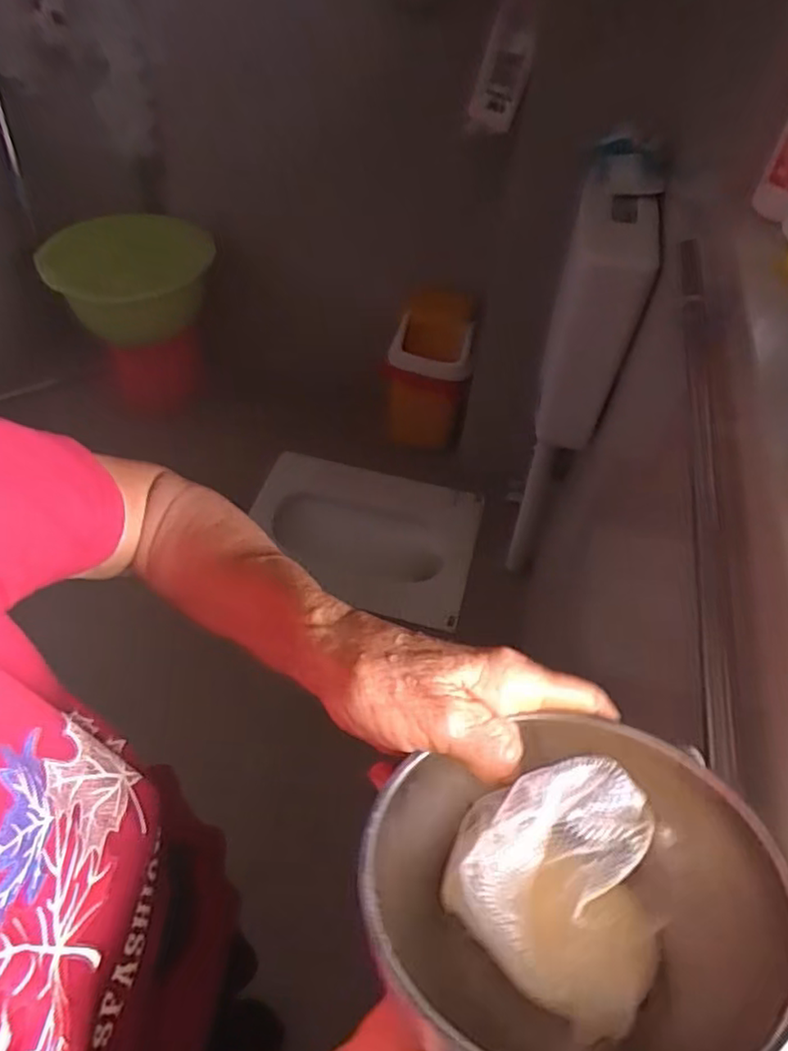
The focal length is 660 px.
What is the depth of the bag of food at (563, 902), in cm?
22.0
